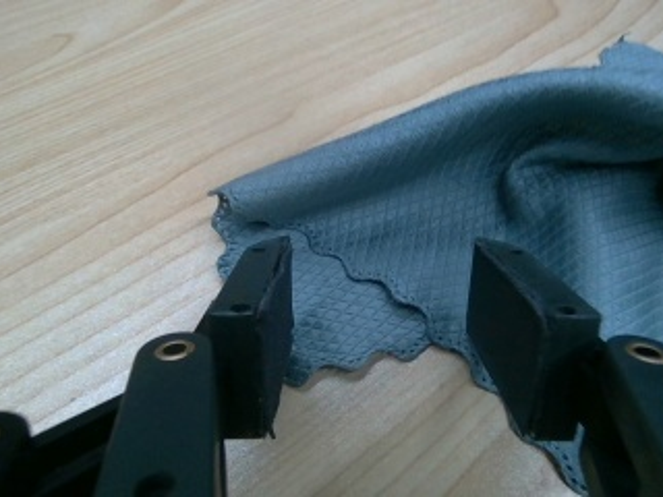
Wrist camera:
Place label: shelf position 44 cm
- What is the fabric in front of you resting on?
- The fabric is resting on a light wood-grain surface.
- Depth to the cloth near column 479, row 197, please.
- Close to 11.8 cm.
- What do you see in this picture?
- A folded blue-grey cloth with a scalloped edge lies on a light wood-grain surface, with the two black fingers of my gripper in front of it.
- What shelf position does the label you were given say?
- 44 cm
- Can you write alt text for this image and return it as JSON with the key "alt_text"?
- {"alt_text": "Black robot gripper fingers reaching toward a crumpled blue-grey textured cloth on a pale wood-grain surface"}
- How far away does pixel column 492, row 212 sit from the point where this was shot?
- Around 11.8 cm.
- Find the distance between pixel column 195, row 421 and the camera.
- 5.4 cm.
